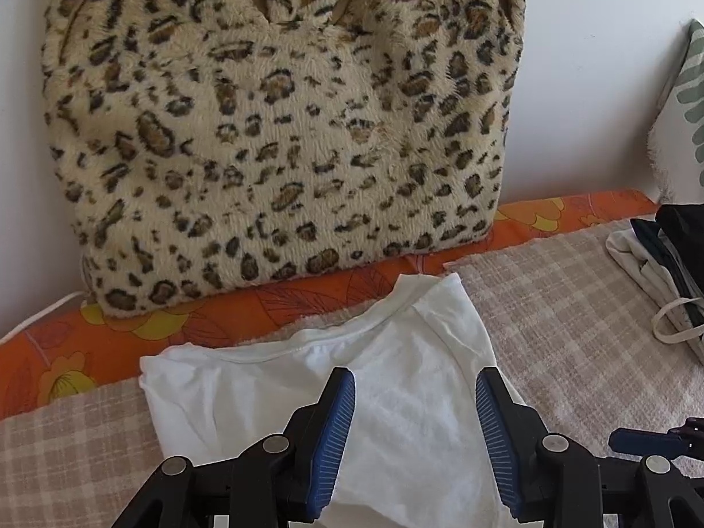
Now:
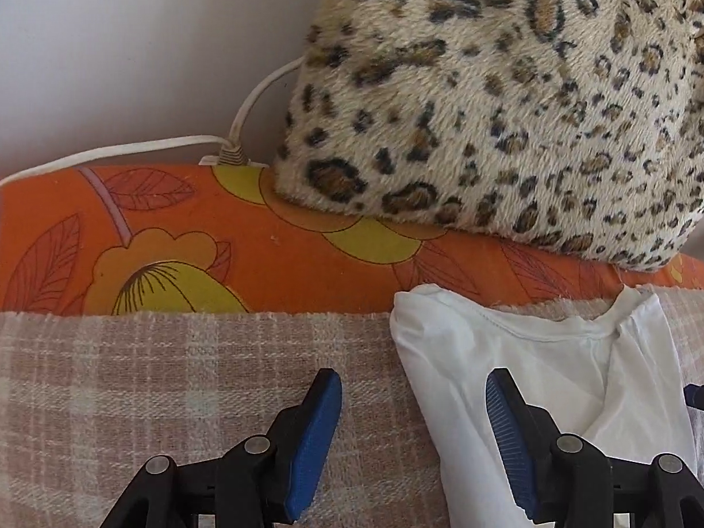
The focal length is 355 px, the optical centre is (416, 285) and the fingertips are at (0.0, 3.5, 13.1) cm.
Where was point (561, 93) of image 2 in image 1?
[207, 174]
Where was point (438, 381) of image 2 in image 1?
[167, 407]
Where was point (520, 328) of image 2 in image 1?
[243, 356]
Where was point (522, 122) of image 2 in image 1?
[197, 209]
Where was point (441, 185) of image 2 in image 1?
[170, 277]
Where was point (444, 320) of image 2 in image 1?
[160, 369]
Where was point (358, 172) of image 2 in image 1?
[126, 291]
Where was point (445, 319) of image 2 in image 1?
[161, 368]
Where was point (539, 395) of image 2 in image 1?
[251, 405]
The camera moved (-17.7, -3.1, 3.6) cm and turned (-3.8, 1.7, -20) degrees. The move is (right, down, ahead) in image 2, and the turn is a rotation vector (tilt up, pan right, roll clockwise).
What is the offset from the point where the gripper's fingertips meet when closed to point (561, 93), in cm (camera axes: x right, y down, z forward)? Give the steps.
In image 1: (207, 174)
Lens distortion: too large to triangulate
Estimated depth: about 14.6 cm
Right of the camera: about 7.2 cm
Down from the camera: about -9.5 cm
From the fingertips = (right, down, depth) - fingertips = (7.2, -9.5, 14.6) - (0.0, 3.5, 13.1) = (7.2, -13.0, 1.5) cm
Between the fingers? no
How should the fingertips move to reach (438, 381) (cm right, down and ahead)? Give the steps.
In image 1: (167, 407)
Lens distortion: too large to triangulate
Estimated depth: about 12.3 cm
Right of the camera = (x - centre x) * depth / focal length = (438 - 416) * 12.3 / 355 = 0.8 cm
Down from the camera = (y - centre y) * depth / focal length = (381 - 285) * 12.3 / 355 = 3.3 cm
From the fingertips = (right, down, depth) - fingertips = (0.8, 3.3, 12.3) - (0.0, 3.5, 13.1) = (0.8, -0.2, -0.8) cm
Between the fingers? yes
